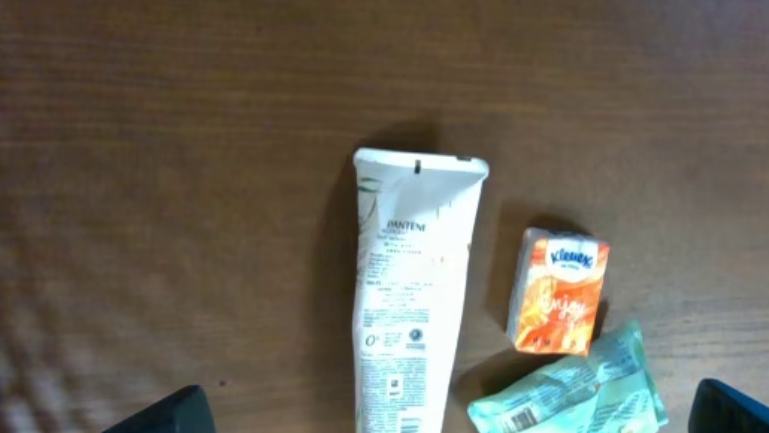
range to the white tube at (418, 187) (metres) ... 0.26
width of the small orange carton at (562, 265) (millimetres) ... 53
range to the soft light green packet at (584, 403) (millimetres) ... 311
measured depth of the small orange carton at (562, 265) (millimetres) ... 293
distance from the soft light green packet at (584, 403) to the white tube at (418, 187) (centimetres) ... 18
